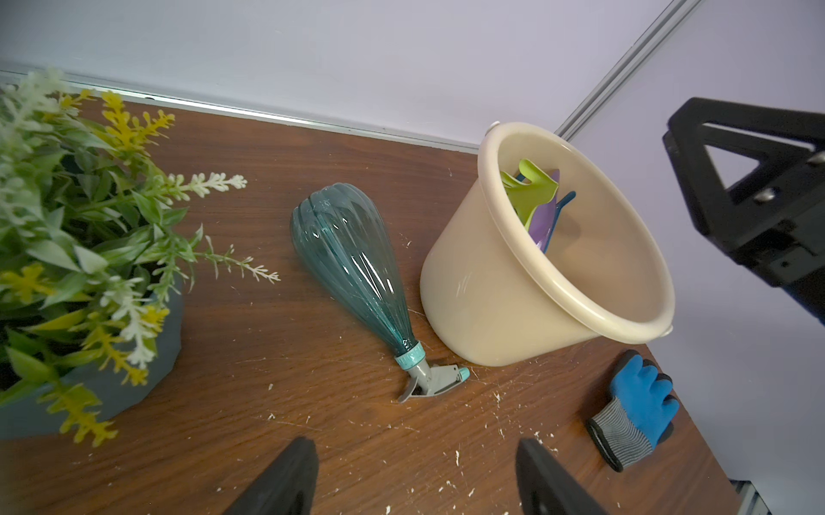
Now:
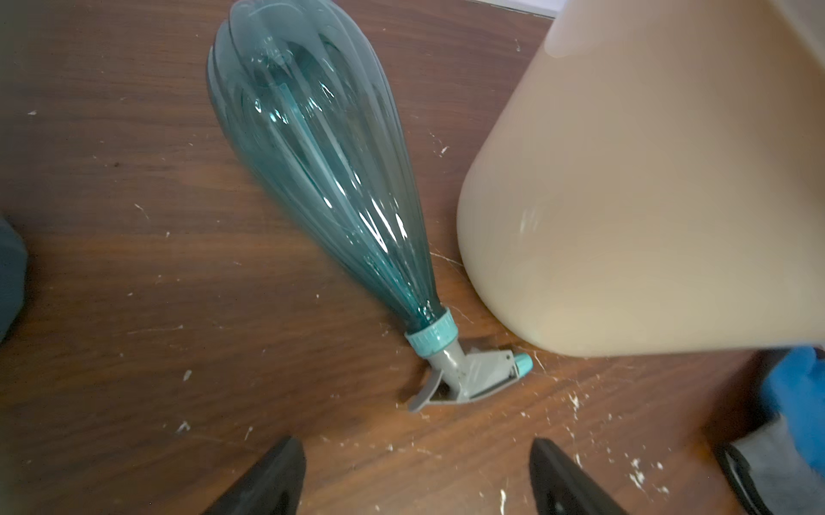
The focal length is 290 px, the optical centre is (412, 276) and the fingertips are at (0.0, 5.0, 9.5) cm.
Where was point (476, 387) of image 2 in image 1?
[437, 387]
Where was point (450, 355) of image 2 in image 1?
[420, 368]
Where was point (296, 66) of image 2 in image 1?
[339, 214]
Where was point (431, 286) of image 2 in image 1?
[409, 328]
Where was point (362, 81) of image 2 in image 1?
[369, 215]
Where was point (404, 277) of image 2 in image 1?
[393, 324]
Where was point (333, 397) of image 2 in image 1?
[354, 397]
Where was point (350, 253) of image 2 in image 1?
[364, 310]
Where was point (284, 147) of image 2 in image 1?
[333, 257]
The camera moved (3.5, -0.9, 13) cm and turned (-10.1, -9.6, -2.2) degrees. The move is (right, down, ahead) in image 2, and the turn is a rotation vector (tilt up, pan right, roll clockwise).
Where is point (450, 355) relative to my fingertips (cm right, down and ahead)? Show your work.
In image 1: (420, 368)
Lens distortion: small, but non-square pixels can throw off triangulation
Estimated depth ≈ 17.0 cm
Right of the camera ≈ 2.2 cm
Down from the camera ≈ 4.4 cm
From the fingertips = (right, down, depth) - fingertips = (2.2, 4.4, 17.0) - (0.0, 5.0, 9.5) = (2.2, -0.6, 7.5) cm
Between the fingers? no
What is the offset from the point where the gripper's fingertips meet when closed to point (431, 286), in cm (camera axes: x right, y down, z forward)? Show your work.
In image 1: (409, 328)
Lens distortion: small
Without the rotation = (409, 328) rotated by (10.1, 9.6, 2.2) degrees = (457, 277)
Disparity in x = 457 - 431 = 26 px
Pixels from centre = 457 - 412 = 45 px
Depth = (focal length × move right - pixels from centre × move ahead) / disparity = (290 × 3.5 - 45 × 13) / 26 = (1015 - 585) / 26 = 430 / 26 = 16.5 cm
Right of the camera = (x - centre x) × depth / focal length = (431 - 412) × 16.5 / 290 = 1.1 cm
Down from the camera = (y - centre y) × depth / focal length = (286 - 276) × 16.5 / 290 = 0.6 cm
From the fingertips = (right, down, depth) - fingertips = (1.1, 0.6, 16.5) - (0.0, 5.0, 9.5) = (1.1, -4.4, 7.0) cm
Between the fingers? no
